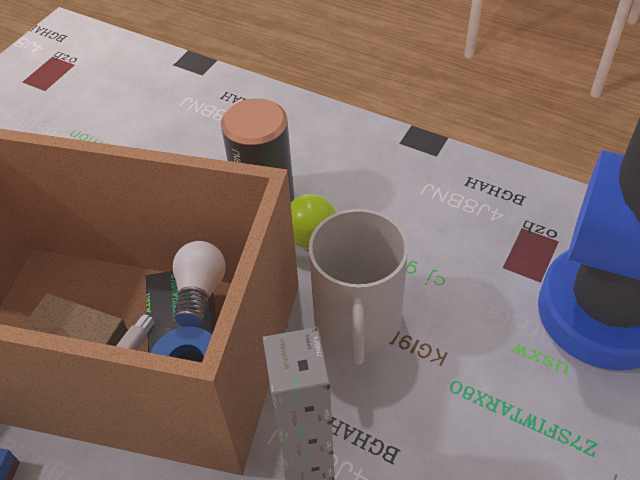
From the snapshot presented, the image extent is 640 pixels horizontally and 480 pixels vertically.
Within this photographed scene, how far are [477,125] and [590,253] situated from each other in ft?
4.861

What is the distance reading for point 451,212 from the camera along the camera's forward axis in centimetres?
80.4

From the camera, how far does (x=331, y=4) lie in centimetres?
239.7

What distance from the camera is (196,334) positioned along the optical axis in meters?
0.623

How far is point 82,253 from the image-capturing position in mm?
772

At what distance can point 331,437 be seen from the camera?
1.744 feet

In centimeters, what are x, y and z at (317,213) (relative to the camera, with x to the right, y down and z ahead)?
(-0.2, -2.6, 73.9)

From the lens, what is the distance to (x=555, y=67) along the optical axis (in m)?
2.164

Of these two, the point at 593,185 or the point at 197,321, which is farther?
the point at 197,321

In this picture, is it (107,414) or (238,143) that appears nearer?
(107,414)

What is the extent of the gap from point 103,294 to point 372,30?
68.92 inches

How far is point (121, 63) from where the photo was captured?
984 millimetres

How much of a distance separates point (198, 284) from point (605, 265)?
1.102 ft

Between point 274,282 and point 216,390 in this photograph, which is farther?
point 274,282

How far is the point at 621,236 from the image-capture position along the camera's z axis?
0.573 metres

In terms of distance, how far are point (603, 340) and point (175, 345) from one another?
0.376 m

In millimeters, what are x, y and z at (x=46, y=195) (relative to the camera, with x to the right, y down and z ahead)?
(-260, -42, 704)
